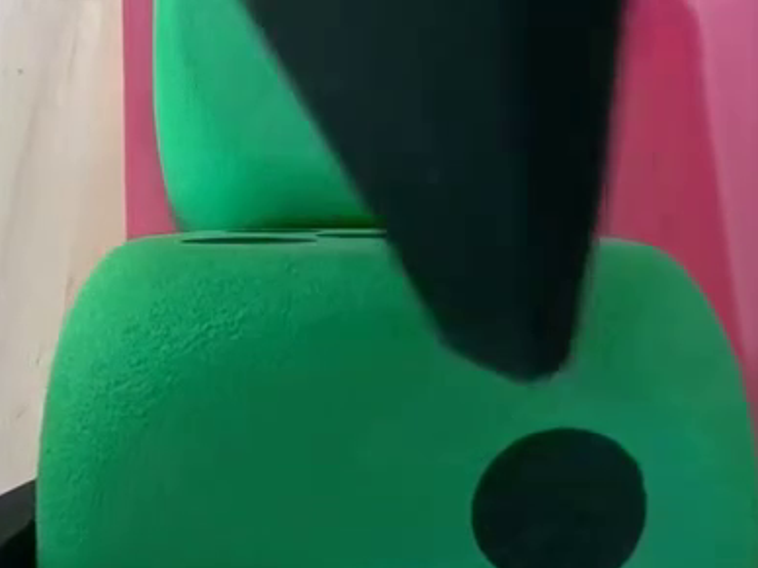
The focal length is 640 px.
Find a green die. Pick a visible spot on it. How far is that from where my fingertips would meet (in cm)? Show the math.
Where the fingertips would meet: pixel (372, 463), depth ~ 11.0 cm
Green die: pixel (354, 522), depth ~ 6.3 cm
Ahead = object depth - fingertip depth = 6.3 - 11.0 = -4.7 cm
Right of the fingertips ~ -0.6 cm
Down from the fingertips ~ -0.2 cm
Straight-line distance = sqrt(ahead**2 + right**2 + down**2) = sqrt((-4.7)**2 + (-0.6)**2 + (-0.2)**2) = 4.7 cm
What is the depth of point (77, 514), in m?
0.064
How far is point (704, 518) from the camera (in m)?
0.064
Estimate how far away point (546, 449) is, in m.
0.062
